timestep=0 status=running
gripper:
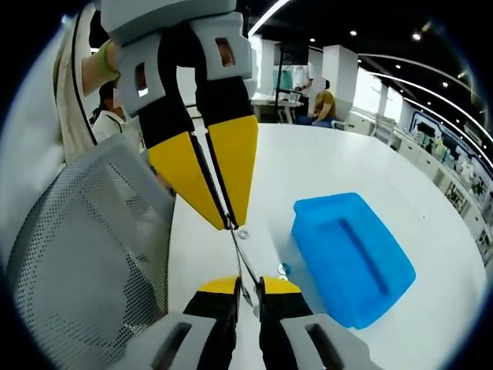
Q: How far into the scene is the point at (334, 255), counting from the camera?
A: Around 189 millimeters.
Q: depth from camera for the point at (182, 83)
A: Around 3062 millimeters.
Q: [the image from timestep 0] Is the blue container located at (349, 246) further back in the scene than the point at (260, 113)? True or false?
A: False.
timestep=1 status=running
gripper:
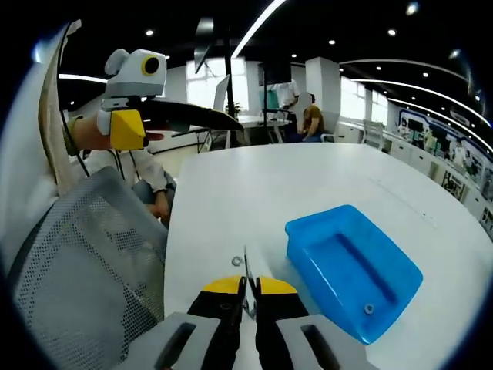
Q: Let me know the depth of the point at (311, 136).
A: Around 1916 millimeters.
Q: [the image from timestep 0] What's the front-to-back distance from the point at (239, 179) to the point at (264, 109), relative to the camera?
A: Around 2355 millimeters.
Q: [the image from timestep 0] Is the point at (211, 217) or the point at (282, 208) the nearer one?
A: The point at (211, 217).
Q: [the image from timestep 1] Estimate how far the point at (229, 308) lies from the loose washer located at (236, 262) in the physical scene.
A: Around 147 millimeters.
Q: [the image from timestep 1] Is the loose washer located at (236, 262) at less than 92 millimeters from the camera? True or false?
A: False.
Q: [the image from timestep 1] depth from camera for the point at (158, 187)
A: Around 739 millimeters.
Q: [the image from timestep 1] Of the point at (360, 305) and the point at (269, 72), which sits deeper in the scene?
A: The point at (269, 72).
